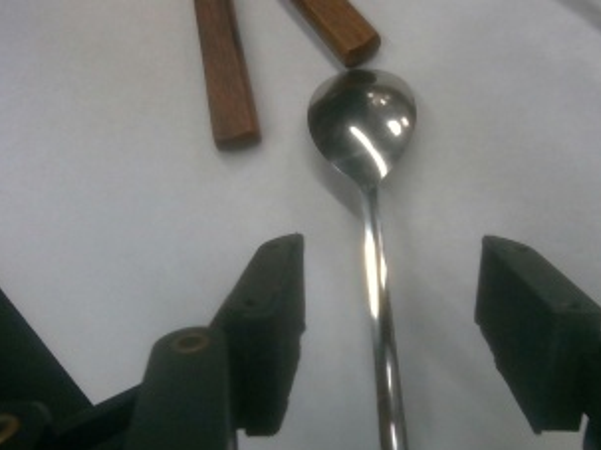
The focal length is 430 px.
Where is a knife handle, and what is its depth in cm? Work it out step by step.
Location: (235, 121)
Edge pixels: (204, 75), (247, 69)
Size in the image = √((247 - 204)² + (75 - 69)²) = 43 px
Real size ≈ 1.5 cm
Depth = focal length × real size / size in the image = 430 × 1.5 / 43 = 15.0 cm
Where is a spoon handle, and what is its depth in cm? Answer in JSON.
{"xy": [385, 365], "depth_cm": 13.7}
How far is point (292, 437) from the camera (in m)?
0.136
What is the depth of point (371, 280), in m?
0.142
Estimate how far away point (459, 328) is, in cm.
13.9
